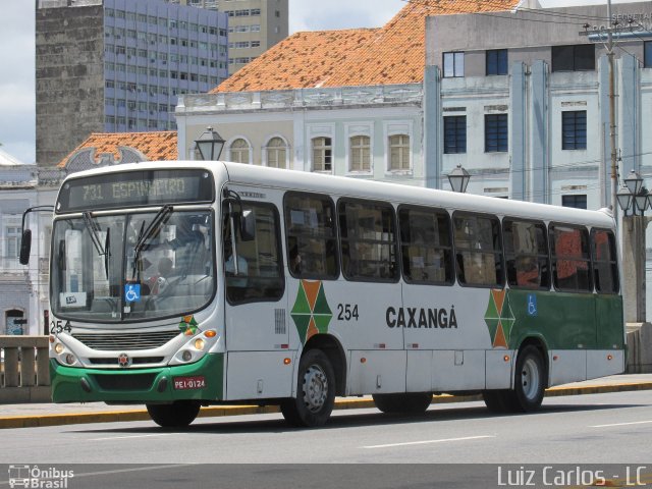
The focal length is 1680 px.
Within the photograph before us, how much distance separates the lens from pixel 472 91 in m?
67.8

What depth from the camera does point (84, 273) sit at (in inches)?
796

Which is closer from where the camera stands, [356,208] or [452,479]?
[452,479]

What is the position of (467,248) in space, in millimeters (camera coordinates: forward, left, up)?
(24234, -2032, -51)

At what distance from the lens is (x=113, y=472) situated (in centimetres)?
1416

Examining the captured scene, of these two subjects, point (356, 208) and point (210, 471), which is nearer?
point (210, 471)

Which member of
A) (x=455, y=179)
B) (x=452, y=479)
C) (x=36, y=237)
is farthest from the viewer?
(x=36, y=237)

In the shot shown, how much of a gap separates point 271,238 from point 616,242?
31.2 ft

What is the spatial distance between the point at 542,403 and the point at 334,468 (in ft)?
49.4

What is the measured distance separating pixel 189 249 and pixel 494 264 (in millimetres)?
6742

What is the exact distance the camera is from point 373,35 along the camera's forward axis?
76.6m

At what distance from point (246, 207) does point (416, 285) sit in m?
3.89

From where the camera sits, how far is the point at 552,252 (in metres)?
26.5

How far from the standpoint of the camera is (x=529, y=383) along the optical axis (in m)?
25.8

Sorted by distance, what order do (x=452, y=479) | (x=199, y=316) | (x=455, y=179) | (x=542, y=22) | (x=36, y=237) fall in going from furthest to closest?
(x=36, y=237) > (x=542, y=22) > (x=455, y=179) > (x=199, y=316) > (x=452, y=479)

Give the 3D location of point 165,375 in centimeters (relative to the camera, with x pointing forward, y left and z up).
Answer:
(1942, 185, -151)

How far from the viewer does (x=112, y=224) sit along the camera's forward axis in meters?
20.2

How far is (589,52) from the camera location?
66.3 m

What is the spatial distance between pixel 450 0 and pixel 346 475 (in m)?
62.9

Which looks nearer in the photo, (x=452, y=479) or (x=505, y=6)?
(x=452, y=479)

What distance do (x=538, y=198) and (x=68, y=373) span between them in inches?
1883

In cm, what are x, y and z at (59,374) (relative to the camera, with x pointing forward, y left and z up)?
(2033, 322, -157)

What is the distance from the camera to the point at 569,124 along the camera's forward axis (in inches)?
2616
